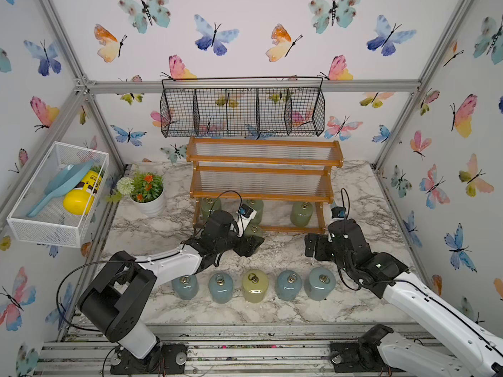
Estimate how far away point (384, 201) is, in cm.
111.0
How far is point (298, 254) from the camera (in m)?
0.962
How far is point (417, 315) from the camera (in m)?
0.492
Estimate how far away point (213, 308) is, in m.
0.845
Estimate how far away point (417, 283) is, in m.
0.512
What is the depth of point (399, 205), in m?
1.137
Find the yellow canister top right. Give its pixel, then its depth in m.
(255, 284), 0.805 m
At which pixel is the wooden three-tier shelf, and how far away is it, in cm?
(286, 185), 116.5 cm
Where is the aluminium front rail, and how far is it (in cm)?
(255, 350), 77.8 cm
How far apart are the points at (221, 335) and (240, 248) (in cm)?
27.7
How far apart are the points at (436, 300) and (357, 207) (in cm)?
63.9
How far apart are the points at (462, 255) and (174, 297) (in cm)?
88.6
